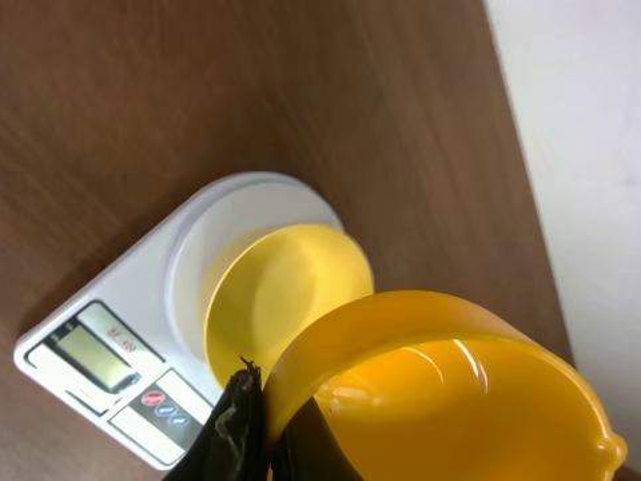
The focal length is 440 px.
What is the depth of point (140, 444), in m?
0.307
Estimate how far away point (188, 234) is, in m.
0.271
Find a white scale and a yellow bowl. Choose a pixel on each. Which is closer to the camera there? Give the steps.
White scale: pixel (111, 354), depth: about 27.8 cm
Yellow bowl: pixel (453, 402), depth: about 11.3 cm
Compare the depths: 11.3 < 27.8
Closer to the camera: yellow bowl
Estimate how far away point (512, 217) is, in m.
0.502
